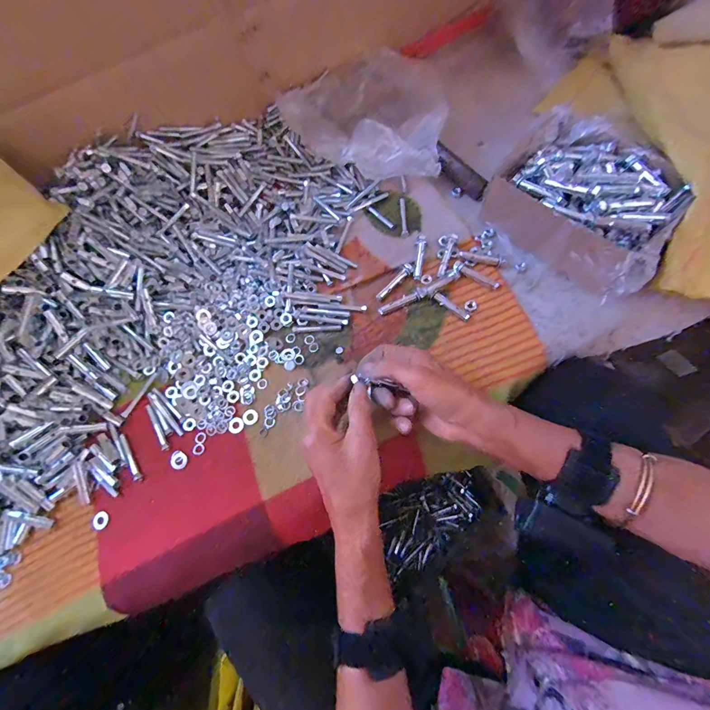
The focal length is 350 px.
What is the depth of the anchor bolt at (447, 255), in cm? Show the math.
Edge pixels: (453, 234), (437, 276)
Real size ≈ 5.6 cm
Size in pixels = √((453 − 437)² + (276 − 234)²) = 45 px
Depth = focal length × real size ÷ size in pixels = 350 × 5.6 ÷ 45 = 43.6 cm
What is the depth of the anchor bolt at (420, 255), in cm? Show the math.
Edge pixels: (422, 235), (415, 280)
Real size ≈ 5.6 cm
Size in pixels = √((422 − 415)² + (280 − 235)²) = 46 px
Depth = focal length × real size ÷ size in pixels = 350 × 5.6 ÷ 46 = 42.6 cm
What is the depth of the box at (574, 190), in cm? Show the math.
Edge pixels: (503, 164), (660, 264)
Real size ≈ 21.0 cm
Size in pixels = √((660 − 503)² + (264 − 164)²) = 186 px
Depth = focal length × real size ÷ size in pixels = 350 × 21.0 ÷ 186 = 39.5 cm
